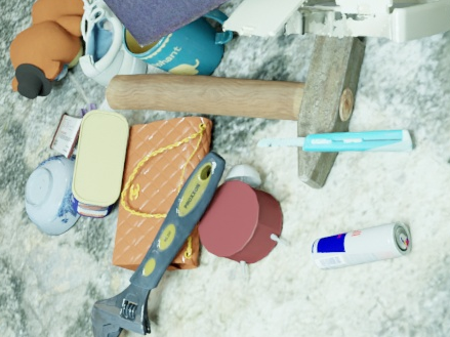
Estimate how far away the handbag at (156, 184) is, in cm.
109.0
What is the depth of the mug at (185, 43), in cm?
109.7
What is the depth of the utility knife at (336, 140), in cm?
91.9
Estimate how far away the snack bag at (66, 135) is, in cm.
124.4
